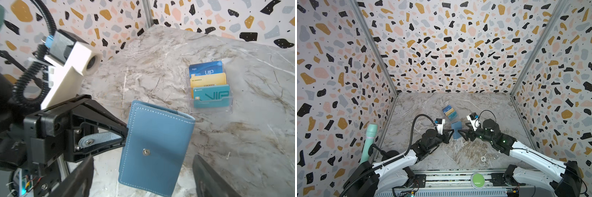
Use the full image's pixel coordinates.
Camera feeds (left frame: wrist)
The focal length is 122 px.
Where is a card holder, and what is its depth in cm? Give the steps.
Pixel: (156, 149)
Endpoints: (126, 141), (184, 157)
Size in the image = sqrt((184 - 126)**2 + (157 - 141)**2) = 60 px
True size ~ 7.4 cm
Depth = focal length * true size / size in the image = 122 * 7.4 / 60 = 15.0 cm
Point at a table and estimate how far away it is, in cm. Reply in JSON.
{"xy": [254, 145], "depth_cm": 26.2}
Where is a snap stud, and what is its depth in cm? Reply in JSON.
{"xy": [146, 152], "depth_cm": 15.1}
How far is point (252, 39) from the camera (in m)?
0.457
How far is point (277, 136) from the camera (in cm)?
26.1
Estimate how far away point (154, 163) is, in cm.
15.2
